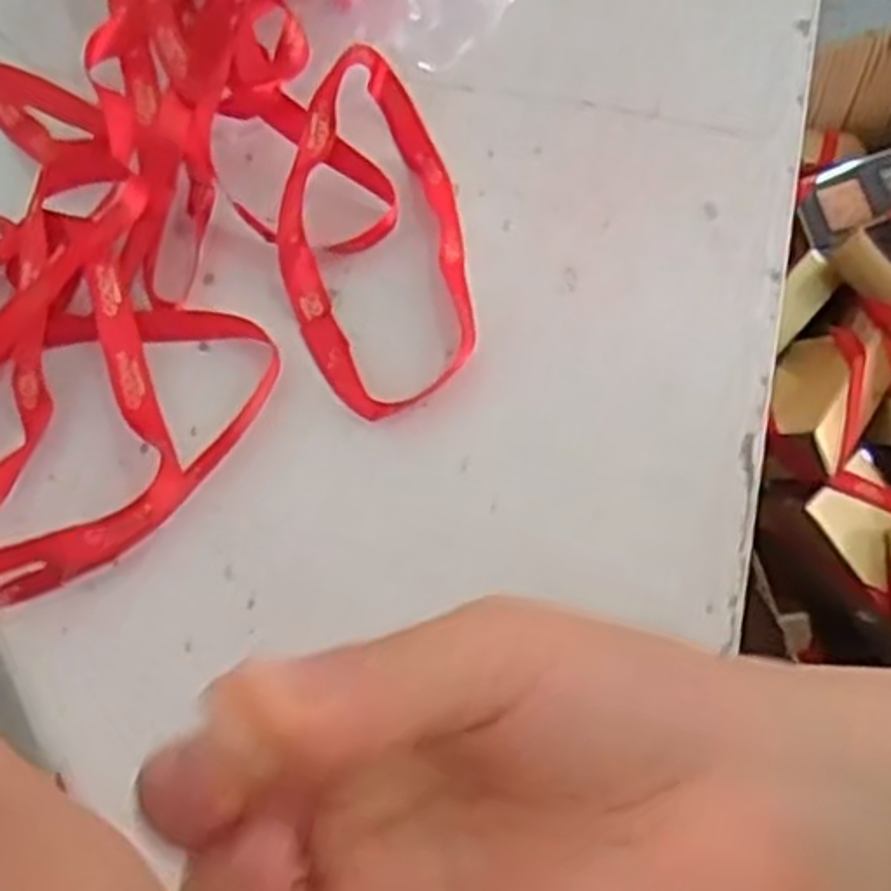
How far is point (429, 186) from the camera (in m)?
0.35
